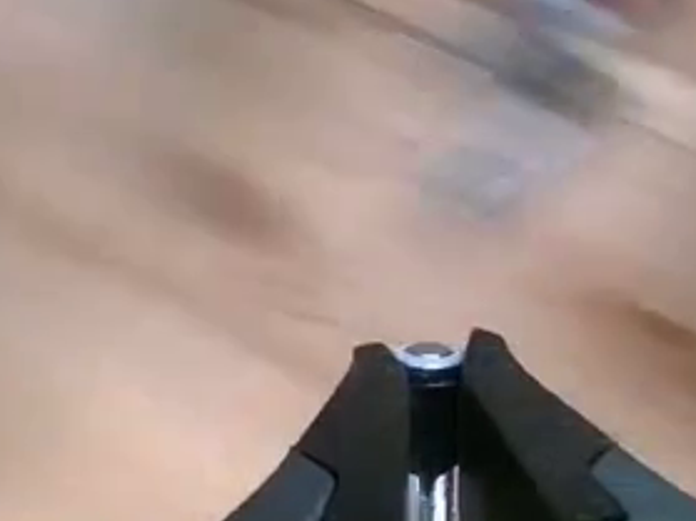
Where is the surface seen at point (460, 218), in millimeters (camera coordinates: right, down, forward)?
(24, -9, 177)

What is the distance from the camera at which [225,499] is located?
205 millimetres

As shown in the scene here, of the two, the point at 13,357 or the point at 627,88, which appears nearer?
the point at 627,88

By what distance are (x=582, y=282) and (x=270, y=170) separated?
0.249ft

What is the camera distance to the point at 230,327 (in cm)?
20.0

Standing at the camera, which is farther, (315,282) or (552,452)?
(315,282)

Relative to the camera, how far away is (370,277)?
186mm

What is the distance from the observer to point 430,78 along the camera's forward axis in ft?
0.58

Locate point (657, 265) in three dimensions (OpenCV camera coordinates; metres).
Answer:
(0.063, 0.001, 0.164)

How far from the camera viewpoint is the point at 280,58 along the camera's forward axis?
0.621 ft

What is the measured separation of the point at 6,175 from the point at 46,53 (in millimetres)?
35

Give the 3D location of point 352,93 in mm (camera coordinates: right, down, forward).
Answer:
(1, -38, 184)

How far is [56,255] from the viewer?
0.22 metres

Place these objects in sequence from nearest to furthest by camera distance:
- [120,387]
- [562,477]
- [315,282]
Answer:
[562,477] < [315,282] < [120,387]

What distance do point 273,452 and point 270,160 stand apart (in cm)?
7.1

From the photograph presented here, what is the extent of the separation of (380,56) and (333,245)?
0.145ft

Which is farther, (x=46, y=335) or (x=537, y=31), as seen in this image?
(x=46, y=335)

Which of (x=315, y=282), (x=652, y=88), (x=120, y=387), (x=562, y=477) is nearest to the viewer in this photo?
(x=562, y=477)

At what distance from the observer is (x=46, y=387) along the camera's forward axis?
223 mm

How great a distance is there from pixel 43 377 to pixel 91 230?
1.74 inches

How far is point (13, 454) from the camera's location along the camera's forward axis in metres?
0.23

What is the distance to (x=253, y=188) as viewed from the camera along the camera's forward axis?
0.20 m

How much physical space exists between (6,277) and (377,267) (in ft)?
0.36
